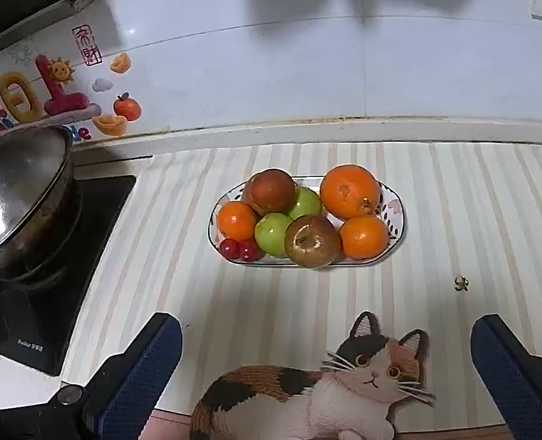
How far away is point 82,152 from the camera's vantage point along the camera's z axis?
75.1 cm

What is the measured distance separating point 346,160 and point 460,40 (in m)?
0.28

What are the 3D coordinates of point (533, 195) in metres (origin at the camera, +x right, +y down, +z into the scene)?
(0.427, -0.041, 0.488)

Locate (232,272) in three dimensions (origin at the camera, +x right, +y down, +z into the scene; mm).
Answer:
(-56, 74, 513)

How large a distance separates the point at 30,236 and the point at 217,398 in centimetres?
36.3

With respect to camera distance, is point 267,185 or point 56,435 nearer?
point 56,435

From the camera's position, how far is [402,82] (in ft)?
1.78

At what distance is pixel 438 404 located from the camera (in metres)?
0.34

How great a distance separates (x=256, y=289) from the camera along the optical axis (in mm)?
490

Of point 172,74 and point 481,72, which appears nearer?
point 481,72

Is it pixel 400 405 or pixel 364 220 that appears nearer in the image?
pixel 400 405

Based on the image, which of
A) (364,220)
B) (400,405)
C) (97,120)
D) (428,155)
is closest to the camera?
(400,405)

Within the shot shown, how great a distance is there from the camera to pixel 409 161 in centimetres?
58.5

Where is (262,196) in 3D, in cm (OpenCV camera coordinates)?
(-1.0, -3.0, 46.5)

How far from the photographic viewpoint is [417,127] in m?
0.59

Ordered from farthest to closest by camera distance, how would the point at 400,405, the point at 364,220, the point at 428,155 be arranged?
the point at 428,155 > the point at 364,220 > the point at 400,405

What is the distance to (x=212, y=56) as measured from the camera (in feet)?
1.83

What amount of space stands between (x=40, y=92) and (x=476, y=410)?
935mm

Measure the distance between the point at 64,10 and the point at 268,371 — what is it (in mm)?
567

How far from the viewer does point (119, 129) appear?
0.71 metres

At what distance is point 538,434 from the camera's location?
2.31 inches

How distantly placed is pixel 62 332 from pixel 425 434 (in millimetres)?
527

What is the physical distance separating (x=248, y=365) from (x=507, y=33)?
0.61 meters
